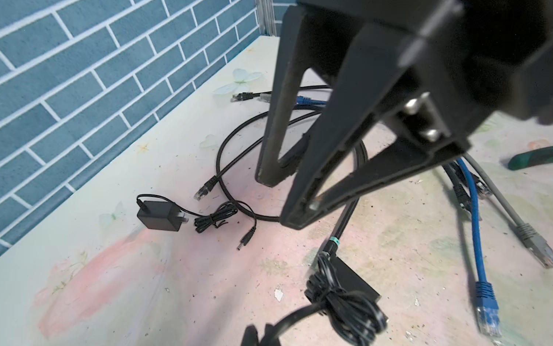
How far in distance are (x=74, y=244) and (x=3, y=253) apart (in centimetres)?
16.3

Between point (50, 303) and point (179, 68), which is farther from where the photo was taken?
point (179, 68)

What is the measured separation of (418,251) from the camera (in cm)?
28.2

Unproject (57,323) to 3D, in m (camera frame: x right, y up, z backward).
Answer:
(-0.272, -0.173, -0.273)

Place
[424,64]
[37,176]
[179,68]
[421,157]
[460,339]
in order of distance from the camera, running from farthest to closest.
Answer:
[179,68] > [37,176] > [460,339] > [421,157] > [424,64]

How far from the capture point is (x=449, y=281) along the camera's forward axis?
0.26 meters

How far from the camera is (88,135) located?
1.446 feet

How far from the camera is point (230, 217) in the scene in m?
0.34

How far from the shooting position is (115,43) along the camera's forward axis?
437 mm

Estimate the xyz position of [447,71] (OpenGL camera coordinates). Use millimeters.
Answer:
(48, 26, -76)

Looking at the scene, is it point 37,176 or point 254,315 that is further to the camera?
point 37,176

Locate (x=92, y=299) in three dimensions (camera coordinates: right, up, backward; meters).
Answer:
(-0.236, -0.150, -0.288)

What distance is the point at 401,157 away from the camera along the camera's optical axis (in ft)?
0.37

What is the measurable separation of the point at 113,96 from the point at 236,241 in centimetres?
36.9

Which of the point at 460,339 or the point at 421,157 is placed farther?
the point at 460,339

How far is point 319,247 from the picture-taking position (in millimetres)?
298

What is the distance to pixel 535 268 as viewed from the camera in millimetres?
260

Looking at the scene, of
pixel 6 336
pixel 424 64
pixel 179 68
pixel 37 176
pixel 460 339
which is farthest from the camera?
pixel 179 68

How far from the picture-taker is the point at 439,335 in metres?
0.23

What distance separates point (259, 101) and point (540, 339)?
1.568ft

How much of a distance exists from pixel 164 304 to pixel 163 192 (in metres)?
0.17

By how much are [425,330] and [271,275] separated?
0.16 metres

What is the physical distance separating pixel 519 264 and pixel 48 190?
26.46 inches
